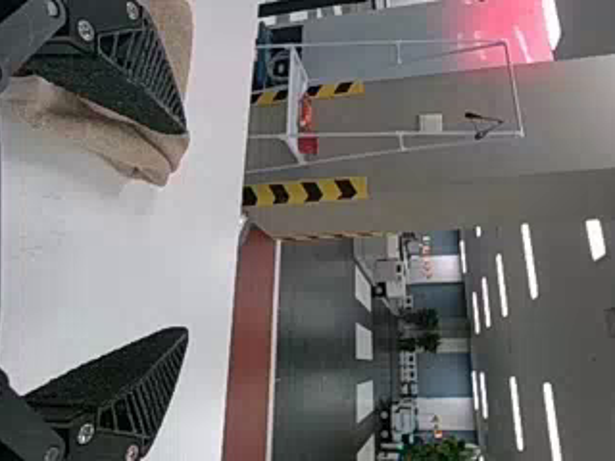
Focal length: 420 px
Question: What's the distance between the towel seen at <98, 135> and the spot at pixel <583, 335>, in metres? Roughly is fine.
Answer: Roughly 5.01 metres.

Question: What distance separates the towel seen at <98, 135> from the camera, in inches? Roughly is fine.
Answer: Looks like 12 inches.

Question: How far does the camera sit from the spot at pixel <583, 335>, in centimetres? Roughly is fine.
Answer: The depth is 411 centimetres.

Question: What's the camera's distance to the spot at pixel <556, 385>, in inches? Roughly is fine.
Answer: I'd say 200 inches.

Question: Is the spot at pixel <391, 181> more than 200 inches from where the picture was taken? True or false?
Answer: False.

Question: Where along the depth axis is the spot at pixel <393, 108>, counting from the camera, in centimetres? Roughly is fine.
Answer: Estimated at 231 centimetres.

